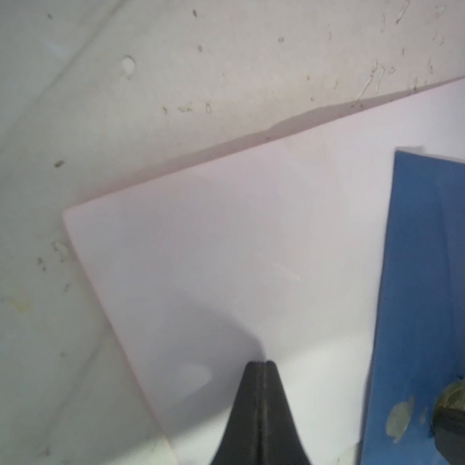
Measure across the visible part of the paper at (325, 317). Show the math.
True span: about 12.0 cm
Endpoints: (268, 143), (361, 426)
Span in pixels = sqrt((361 - 268)^2 + (426 - 143)^2) = 298 px
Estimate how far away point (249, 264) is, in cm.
9.2
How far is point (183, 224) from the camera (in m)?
0.09
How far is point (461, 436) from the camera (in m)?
0.11
